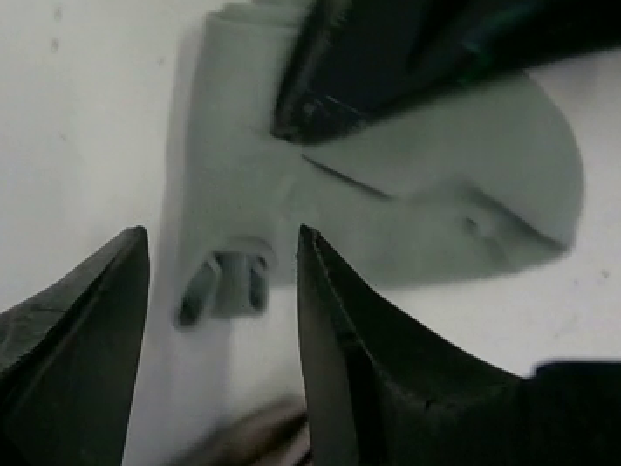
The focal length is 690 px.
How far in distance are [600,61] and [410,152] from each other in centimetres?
6.4

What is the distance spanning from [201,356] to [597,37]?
132mm

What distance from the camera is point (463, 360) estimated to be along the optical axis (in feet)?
0.276

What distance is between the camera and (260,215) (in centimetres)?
19.2

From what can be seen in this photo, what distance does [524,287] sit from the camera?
0.220m

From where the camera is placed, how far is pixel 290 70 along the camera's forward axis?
166 millimetres

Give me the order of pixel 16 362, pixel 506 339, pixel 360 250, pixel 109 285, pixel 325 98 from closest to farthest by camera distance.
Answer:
pixel 16 362 < pixel 109 285 < pixel 325 98 < pixel 360 250 < pixel 506 339

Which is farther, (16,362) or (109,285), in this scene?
(109,285)

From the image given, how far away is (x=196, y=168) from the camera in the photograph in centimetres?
18.4

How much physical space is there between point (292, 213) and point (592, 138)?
9.3 centimetres

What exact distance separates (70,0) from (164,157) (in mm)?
47

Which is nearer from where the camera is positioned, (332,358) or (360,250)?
(332,358)

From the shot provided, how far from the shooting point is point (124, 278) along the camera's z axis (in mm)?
123

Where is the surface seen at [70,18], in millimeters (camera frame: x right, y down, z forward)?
(-60, -54, 164)

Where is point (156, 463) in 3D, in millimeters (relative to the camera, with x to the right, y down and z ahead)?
(-46, 68, 209)

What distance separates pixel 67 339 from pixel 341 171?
114mm

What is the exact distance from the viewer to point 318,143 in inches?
7.28

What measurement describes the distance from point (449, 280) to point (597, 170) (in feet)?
0.183

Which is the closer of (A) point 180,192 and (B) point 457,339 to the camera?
(A) point 180,192

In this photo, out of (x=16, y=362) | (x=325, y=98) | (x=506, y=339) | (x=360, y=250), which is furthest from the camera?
(x=506, y=339)

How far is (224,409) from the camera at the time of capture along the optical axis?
209mm

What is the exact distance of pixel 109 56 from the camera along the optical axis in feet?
0.555

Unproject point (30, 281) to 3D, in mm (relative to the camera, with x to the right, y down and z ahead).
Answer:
(-76, 13, 182)
